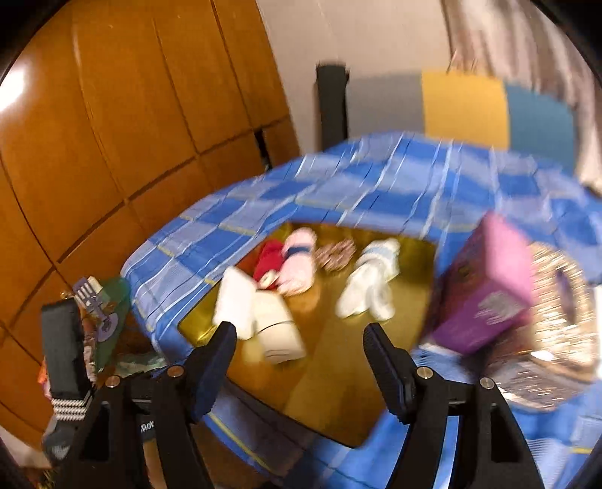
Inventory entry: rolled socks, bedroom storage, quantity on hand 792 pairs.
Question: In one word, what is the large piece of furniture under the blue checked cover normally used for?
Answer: Sleeping

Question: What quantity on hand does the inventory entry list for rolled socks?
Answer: 792 pairs

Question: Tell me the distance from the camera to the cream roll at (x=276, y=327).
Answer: 26.4cm or so.

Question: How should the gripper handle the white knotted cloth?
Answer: Pinch it gently around its bunched middle and lift it straight up so it doesn't snag.

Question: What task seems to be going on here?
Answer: Sorting small rolled cloth items

